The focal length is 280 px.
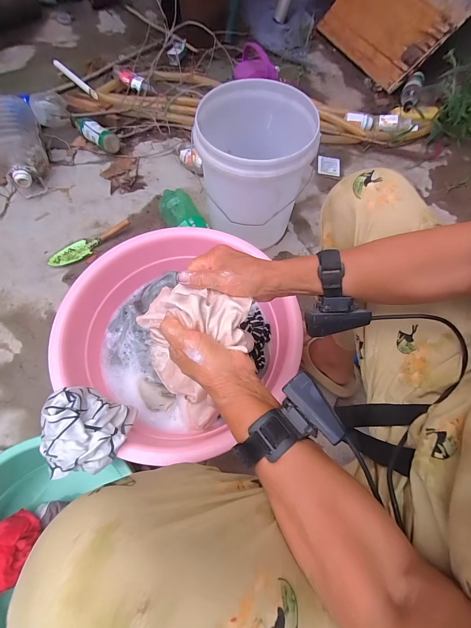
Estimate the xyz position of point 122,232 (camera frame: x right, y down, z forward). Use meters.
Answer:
(-0.352, -0.253, 0.857)

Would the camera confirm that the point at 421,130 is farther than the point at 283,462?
Yes

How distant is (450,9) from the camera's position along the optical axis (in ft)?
3.497

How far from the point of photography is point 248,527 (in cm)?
21.4

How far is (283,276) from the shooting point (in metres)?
0.316

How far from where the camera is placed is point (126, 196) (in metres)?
0.930

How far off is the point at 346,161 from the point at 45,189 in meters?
1.064

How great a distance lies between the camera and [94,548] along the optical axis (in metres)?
0.161

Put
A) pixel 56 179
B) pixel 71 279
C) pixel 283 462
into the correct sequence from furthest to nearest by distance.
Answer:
pixel 56 179 > pixel 71 279 > pixel 283 462

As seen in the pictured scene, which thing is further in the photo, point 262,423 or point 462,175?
point 462,175

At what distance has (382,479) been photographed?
299mm

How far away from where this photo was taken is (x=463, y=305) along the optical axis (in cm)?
32.9

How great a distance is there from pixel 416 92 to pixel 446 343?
1299 millimetres

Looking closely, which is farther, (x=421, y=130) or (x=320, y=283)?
(x=421, y=130)

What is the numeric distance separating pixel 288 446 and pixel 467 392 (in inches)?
7.81

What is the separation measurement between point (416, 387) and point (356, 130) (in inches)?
42.56

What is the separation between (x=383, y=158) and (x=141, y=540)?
128.3 cm

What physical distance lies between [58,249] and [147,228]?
27.1cm

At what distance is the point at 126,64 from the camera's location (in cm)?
111.0

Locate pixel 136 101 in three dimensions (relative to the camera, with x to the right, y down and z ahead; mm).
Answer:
(-381, -815, 1057)

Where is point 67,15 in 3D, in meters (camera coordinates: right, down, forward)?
(-0.823, -1.465, 1.353)

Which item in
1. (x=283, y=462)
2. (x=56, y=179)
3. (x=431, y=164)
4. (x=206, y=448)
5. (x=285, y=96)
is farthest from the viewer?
(x=431, y=164)

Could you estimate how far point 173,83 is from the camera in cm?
115.4
